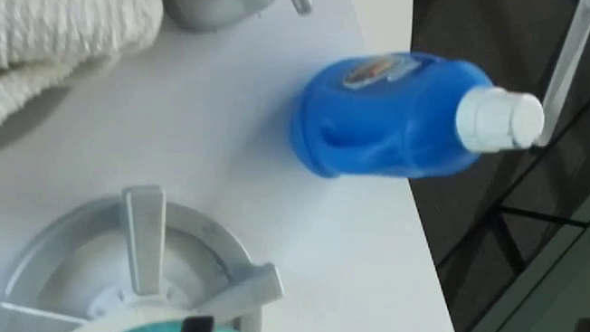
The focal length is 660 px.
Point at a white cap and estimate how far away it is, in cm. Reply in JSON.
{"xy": [499, 115], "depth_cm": 24.7}
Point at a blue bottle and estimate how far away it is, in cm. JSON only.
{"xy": [402, 113], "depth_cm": 26.9}
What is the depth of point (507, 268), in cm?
209.5
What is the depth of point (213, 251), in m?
0.325
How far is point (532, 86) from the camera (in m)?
2.075
